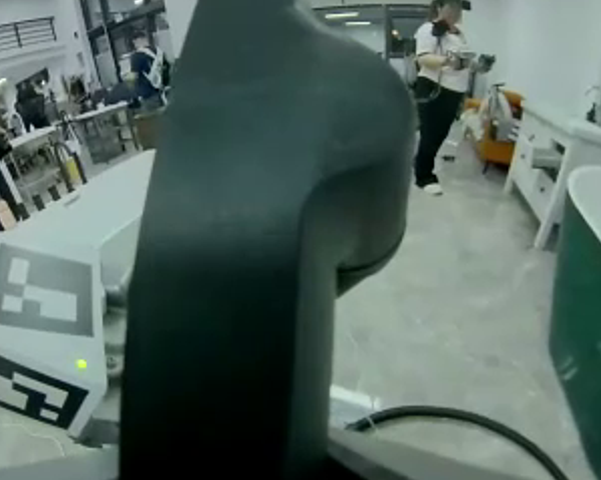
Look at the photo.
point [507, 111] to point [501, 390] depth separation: 1.70 m
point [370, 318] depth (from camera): 1.32 m
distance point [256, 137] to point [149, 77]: 4.09 m
